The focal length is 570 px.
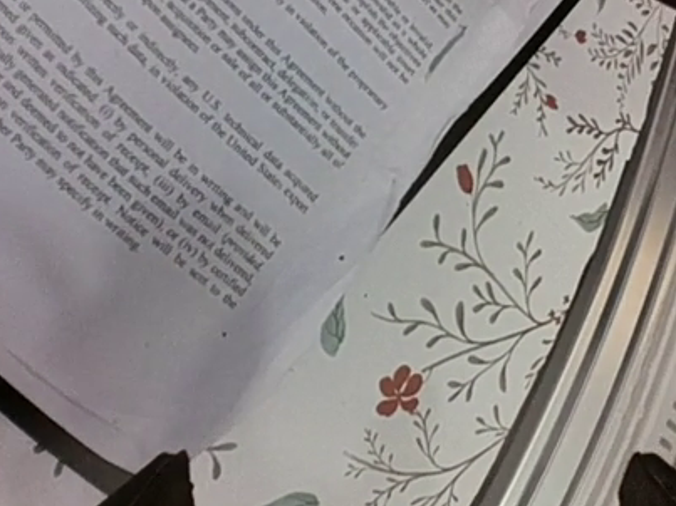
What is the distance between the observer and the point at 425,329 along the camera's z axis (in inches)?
7.70

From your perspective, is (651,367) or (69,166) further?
(651,367)

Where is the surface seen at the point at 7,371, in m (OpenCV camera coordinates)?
(-0.087, 0.032, 0.132)

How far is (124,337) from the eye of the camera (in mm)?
145

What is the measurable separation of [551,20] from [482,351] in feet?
0.48

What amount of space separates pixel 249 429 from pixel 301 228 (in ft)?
0.21

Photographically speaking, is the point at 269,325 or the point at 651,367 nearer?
the point at 269,325

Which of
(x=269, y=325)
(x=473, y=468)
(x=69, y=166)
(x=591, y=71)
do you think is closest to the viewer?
(x=69, y=166)

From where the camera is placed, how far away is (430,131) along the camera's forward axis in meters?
0.19

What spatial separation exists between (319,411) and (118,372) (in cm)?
6.4

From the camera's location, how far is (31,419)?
137mm

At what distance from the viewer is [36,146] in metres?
0.13

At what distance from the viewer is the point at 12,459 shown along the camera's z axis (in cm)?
13.5

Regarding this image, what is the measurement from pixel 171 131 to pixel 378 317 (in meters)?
0.09

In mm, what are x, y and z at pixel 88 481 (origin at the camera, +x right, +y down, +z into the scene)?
(-72, 65, 144)

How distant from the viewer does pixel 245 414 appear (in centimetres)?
16.6

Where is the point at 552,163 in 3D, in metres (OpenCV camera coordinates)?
(0.089, -0.037, 0.225)

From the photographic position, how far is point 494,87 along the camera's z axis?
209mm

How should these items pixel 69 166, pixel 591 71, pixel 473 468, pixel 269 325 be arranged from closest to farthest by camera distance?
pixel 69 166, pixel 269 325, pixel 473 468, pixel 591 71

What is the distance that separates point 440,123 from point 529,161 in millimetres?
51

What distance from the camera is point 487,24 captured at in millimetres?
196

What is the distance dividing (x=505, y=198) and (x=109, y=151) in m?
0.14

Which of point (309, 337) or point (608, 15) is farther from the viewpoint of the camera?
point (608, 15)
